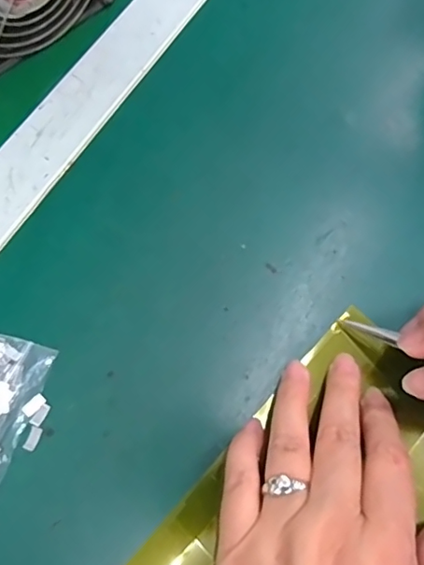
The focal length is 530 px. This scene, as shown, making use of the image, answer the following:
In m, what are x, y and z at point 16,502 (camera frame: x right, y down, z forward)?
(-0.086, 0.096, 0.231)

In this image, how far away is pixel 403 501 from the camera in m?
0.206

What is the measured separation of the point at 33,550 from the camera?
22.3 cm

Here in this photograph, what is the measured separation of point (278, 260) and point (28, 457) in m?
0.156

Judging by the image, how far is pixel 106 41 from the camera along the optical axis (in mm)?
336

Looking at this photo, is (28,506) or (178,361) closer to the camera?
(28,506)

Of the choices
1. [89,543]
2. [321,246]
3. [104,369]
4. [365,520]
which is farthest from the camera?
[321,246]

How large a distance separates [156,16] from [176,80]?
0.179 feet

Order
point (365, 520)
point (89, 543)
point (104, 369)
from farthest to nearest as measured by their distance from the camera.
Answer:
point (104, 369), point (89, 543), point (365, 520)

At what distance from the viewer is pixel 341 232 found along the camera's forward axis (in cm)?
29.3

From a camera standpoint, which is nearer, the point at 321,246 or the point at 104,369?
the point at 104,369

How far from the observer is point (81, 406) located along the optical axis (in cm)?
24.9

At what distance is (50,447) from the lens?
24.1 cm

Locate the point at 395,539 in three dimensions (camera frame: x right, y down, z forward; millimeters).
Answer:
(66, 93, 196)

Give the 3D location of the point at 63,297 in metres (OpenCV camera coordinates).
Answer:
(-0.076, 0.008, 0.270)

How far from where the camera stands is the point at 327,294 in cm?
27.9

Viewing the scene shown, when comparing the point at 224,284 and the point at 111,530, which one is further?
the point at 224,284

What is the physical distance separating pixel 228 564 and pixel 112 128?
234mm

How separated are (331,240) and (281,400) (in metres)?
0.097

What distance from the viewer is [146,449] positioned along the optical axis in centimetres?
24.4

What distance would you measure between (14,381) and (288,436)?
129 millimetres

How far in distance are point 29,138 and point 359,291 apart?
0.205 metres

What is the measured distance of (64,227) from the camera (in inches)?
11.21
